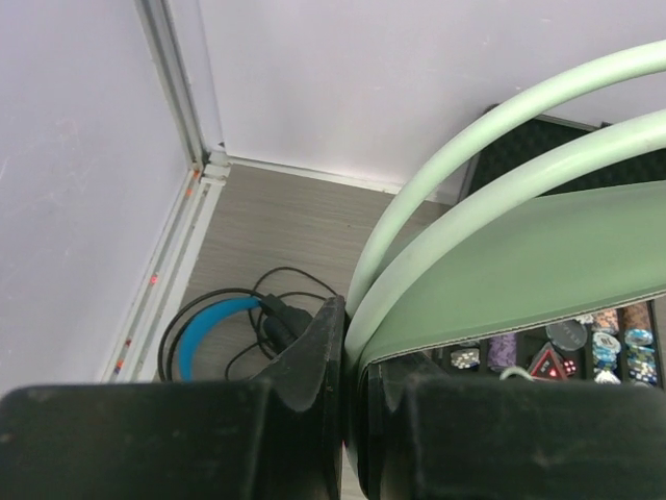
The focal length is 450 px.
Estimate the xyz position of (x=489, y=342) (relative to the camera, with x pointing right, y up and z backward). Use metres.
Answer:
(0.220, -0.129, -0.616)

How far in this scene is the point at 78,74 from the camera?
48.2 centimetres

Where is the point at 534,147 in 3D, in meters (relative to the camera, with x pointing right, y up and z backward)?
(0.292, 0.148, -0.631)

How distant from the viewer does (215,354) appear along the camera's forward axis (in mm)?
644

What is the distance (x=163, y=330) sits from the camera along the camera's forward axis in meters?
0.67

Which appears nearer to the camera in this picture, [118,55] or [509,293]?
[509,293]

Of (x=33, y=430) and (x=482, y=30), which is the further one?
(x=482, y=30)

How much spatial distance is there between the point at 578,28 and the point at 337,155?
0.40 meters

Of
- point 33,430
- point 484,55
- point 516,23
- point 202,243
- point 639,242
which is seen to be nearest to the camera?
point 33,430

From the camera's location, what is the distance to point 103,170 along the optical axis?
563mm

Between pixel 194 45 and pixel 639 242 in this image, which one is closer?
pixel 639 242

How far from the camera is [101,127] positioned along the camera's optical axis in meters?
0.54

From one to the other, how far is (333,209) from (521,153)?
0.31 m

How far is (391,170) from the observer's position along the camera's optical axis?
0.79 m

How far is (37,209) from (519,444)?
1.742 ft

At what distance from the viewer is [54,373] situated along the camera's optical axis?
0.55m

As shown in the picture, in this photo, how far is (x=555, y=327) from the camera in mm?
628

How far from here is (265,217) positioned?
75.9 centimetres

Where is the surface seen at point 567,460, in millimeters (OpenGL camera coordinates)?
(17, -16, -32)

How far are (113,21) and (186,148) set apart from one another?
289 millimetres

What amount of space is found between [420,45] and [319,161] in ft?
0.94

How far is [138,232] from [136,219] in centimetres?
2.4

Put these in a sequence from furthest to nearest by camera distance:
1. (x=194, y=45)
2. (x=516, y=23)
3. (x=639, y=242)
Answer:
(x=194, y=45) > (x=516, y=23) > (x=639, y=242)
